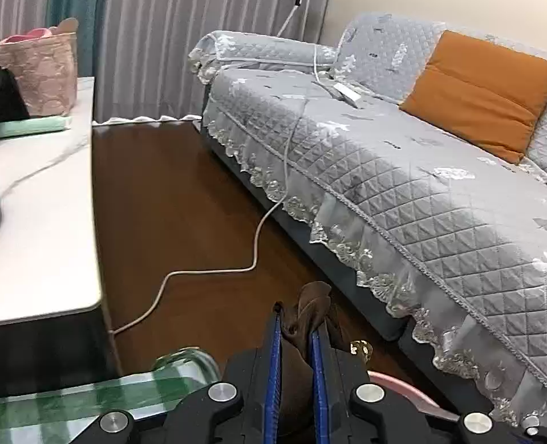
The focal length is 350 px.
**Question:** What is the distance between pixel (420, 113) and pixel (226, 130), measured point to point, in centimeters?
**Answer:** 74

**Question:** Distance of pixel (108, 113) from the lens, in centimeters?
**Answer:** 189

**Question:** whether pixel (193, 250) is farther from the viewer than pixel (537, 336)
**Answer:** yes

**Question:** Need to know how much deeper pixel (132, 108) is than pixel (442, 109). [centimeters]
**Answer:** 90

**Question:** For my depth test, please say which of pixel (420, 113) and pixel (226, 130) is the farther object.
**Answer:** pixel (226, 130)

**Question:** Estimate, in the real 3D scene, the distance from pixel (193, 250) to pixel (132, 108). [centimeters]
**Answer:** 139

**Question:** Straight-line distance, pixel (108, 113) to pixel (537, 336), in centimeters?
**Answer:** 221

